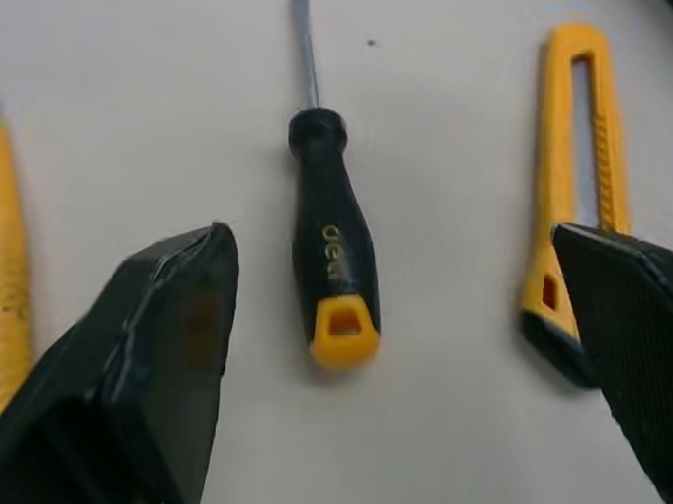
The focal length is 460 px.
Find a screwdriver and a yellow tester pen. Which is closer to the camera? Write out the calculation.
Screwdriver: pixel (332, 249), depth ≈ 13.8 cm
Yellow tester pen: pixel (582, 190), depth ≈ 16.9 cm
Compare the depths: 13.8 < 16.9
Closer: screwdriver
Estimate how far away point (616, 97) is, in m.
0.187
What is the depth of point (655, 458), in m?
0.067
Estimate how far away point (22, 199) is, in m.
0.161
